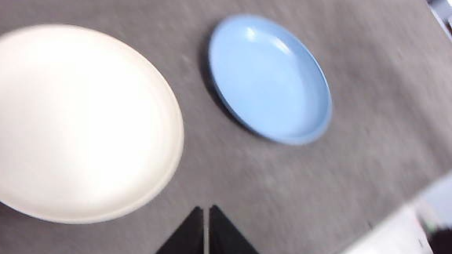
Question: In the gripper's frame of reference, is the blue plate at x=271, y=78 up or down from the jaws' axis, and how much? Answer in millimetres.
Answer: 38 millimetres down.

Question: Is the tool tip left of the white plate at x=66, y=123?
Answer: No.

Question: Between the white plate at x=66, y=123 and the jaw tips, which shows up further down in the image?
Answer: The jaw tips.

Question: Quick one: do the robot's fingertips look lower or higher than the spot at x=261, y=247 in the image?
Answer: Higher.

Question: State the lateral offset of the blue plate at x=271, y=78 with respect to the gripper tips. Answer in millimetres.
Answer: 92 millimetres right.

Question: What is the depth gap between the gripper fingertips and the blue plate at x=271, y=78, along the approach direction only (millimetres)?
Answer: 406 millimetres.

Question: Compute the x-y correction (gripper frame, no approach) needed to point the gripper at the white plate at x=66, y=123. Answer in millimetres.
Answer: 136 millimetres left, 43 millimetres down.

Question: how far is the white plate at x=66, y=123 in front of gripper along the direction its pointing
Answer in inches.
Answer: 8.7 inches.

